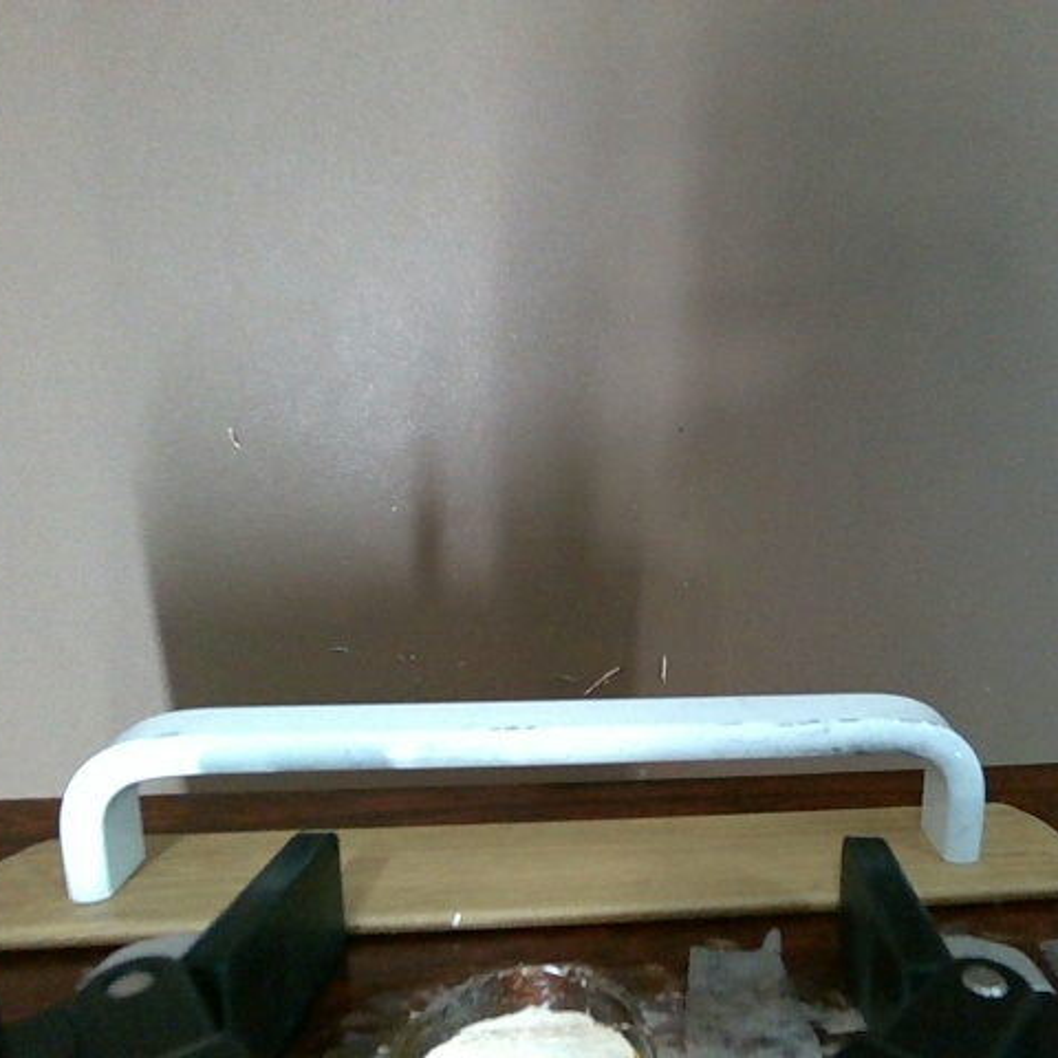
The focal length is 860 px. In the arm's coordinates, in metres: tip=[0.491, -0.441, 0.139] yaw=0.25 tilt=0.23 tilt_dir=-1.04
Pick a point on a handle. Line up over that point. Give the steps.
Handle: pixel (527, 739)
Going straight down, the gripper lands at: (588, 748)
Error right in the picture: about -0.011 m
Error up in the picture: about 0.026 m
Picture right, in the arm's axes = (cos(yaw), sin(yaw)) = (cos(0.25), sin(0.25)) = (0.969, 0.247)
Picture up, in the arm's axes = (-sin(yaw), cos(yaw)) = (-0.247, 0.969)
Move = error right * picture right + error up * picture up = -0.011 * (0.969, 0.247) + 0.026 * (-0.247, 0.969) = (-0.017, 0.022) m
Goal = tip + move = (0.491, -0.441) + (-0.017, 0.022) = (0.474, -0.419) m
Length of the move = sqrt((-0.017)^2 + 0.022^2) = 0.028 m
Lined up already (within 0.02 m)? 0.028 >= 0.02, so no
